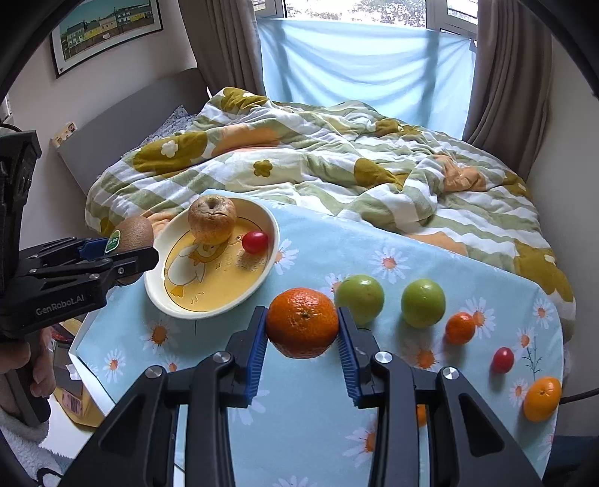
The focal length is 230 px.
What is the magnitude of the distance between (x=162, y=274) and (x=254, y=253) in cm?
14.5

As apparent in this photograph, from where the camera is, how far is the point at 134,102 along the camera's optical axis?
2.644 feet

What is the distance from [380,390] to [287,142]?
2.984 feet

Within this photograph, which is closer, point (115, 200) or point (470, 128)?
point (115, 200)

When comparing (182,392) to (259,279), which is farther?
(259,279)

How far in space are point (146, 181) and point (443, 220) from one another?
105.7 cm

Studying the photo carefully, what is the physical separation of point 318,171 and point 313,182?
50 mm

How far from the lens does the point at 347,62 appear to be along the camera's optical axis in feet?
3.221

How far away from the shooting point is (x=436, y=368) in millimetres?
198

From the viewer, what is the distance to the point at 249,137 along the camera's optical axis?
78.3 centimetres

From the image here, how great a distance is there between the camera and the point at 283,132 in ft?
2.640

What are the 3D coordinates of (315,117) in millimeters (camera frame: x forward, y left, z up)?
(819, -64, 565)

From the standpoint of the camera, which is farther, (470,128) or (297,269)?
(470,128)

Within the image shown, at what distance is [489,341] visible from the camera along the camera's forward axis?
0.201m

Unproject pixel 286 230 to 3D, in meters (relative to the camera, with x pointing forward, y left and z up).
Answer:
(0.335, 0.019, 0.038)

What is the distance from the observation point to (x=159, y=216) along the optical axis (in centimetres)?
68.2

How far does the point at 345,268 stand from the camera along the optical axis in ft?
0.944

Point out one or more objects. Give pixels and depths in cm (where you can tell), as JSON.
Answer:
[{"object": "large mandarin", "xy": [301, 321], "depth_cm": 10.0}, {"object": "small mandarin", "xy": [459, 328], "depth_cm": 19.5}, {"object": "daisy tablecloth", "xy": [318, 412], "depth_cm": 19.0}, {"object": "cherry tomato", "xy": [502, 360]}, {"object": "kiwi", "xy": [135, 232], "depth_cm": 15.0}, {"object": "rumpled quilt", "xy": [337, 160], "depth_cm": 68.4}]
